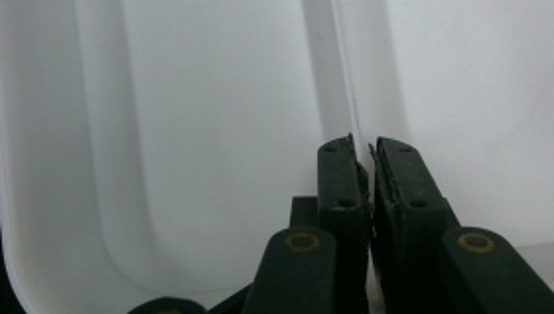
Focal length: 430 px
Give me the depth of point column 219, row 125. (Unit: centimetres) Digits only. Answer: 18.7
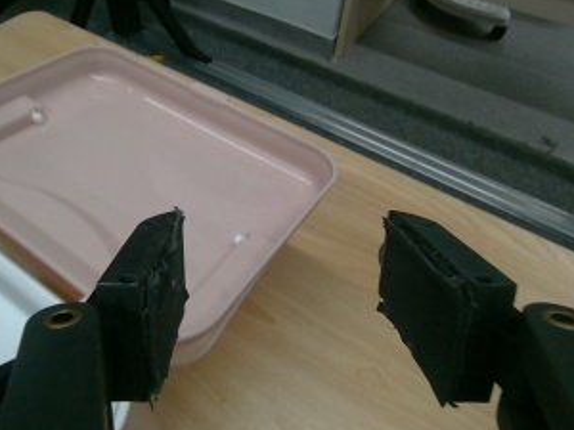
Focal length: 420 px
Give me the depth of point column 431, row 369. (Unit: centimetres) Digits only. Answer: 8.0
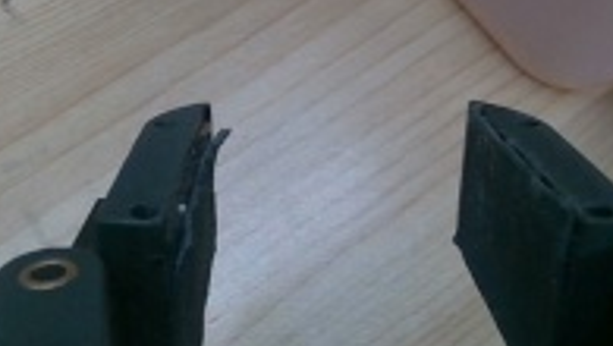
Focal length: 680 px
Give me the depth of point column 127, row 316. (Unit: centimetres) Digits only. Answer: 7.5
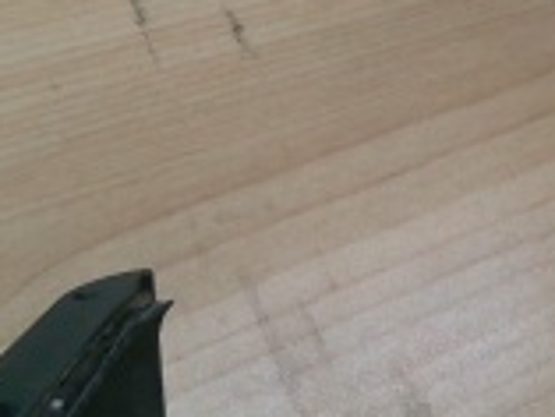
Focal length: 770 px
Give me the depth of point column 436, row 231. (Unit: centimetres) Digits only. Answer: 16.3
